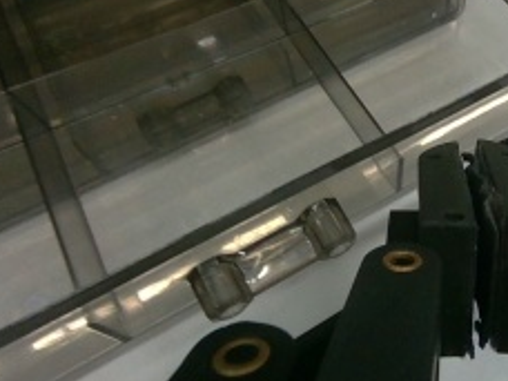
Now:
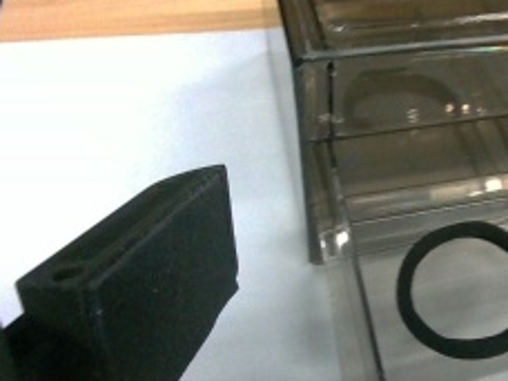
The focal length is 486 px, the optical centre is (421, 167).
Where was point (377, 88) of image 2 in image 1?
out of view
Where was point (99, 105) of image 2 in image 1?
out of view
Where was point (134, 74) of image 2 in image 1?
out of view
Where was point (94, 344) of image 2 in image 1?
on the gripper
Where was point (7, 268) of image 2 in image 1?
out of view
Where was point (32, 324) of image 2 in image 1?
on the gripper
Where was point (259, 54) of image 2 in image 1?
out of view
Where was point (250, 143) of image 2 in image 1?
out of view
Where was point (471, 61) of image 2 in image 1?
out of view
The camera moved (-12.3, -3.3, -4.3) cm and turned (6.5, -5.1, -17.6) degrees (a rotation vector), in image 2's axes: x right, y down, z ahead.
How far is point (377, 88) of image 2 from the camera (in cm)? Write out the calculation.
In image 1: out of view, so can't triangulate
Estimated depth ~ 13.0 cm
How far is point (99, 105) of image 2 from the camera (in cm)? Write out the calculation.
In image 1: out of view, so can't triangulate
Estimated depth ~ 22.6 cm
